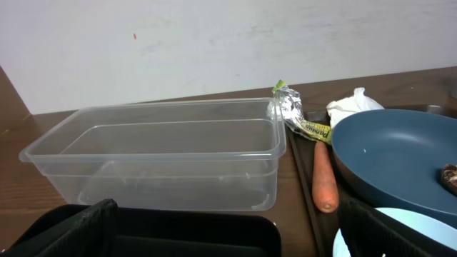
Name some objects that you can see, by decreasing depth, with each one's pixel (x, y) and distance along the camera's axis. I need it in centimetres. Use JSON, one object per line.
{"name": "white crumpled tissue", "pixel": [338, 111], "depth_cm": 42.3}
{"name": "silver foil wrapper", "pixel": [288, 100], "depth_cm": 42.0}
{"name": "blue frying pan", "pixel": [391, 158], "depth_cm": 33.2}
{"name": "black tray", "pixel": [168, 233], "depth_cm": 25.9}
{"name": "orange carrot", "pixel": [325, 196], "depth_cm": 25.7}
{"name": "dark brown tray", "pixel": [325, 226], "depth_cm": 25.6}
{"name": "clear plastic container", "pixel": [218, 155], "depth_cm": 23.4}
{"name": "white plate", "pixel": [431, 228], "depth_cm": 19.8}

